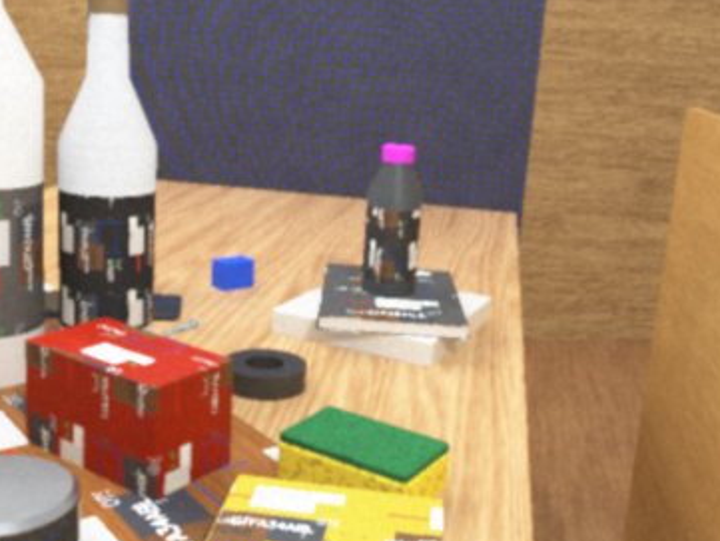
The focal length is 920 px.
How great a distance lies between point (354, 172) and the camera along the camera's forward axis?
1.628 meters

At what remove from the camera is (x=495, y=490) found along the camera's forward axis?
60.5 centimetres

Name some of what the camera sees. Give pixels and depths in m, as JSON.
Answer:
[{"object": "sponge", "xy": [361, 456], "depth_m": 0.562}]

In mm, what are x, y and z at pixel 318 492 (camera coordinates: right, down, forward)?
(-24, 123, 518)

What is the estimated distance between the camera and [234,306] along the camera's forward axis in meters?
0.955

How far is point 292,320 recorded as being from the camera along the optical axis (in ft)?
2.851

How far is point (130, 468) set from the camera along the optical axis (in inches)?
21.98

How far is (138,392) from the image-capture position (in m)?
0.543

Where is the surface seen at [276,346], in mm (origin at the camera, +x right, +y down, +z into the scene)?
(-77, 69, 844)

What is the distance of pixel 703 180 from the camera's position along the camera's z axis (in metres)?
1.366

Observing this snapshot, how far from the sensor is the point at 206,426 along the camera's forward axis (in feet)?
1.904
